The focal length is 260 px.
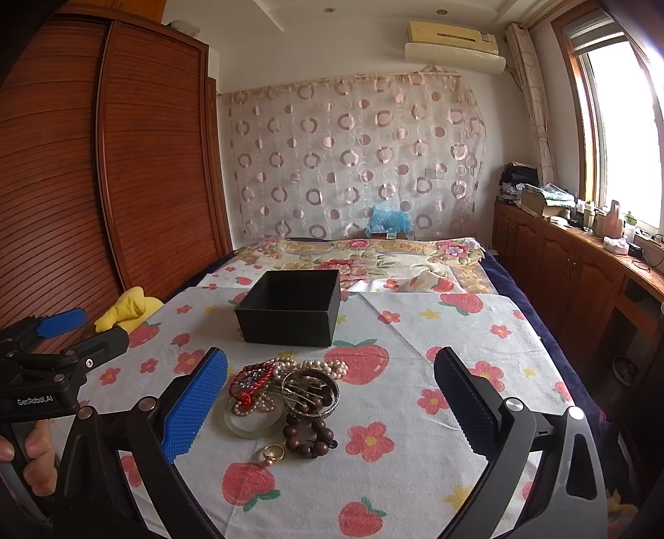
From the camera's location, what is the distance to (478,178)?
1782mm

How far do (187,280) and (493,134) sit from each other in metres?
2.48

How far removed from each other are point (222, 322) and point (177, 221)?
36.48 inches

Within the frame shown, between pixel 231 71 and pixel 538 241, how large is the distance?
294.3 centimetres

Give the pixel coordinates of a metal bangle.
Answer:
(310, 394)

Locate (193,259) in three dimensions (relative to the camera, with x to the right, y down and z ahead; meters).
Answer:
(-0.709, -0.103, 1.184)

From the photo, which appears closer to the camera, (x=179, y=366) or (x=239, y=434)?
(x=239, y=434)

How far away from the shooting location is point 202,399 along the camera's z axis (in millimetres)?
81

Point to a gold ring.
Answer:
(274, 453)

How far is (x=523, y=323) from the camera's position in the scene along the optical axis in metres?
0.31

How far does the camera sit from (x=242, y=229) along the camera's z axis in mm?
2351

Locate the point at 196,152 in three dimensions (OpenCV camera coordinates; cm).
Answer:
(-72.1, -67.9, 110.7)

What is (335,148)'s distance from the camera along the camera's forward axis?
6.308ft

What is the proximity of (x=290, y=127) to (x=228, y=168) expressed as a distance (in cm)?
70.7

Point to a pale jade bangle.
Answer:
[249,423]

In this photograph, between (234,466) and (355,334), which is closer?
(234,466)

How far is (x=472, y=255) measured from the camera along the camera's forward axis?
3.969 feet

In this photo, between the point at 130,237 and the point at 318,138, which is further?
the point at 318,138

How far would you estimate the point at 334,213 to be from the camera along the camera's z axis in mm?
2163

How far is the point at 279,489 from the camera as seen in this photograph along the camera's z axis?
156 mm

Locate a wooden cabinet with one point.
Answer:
(573,270)
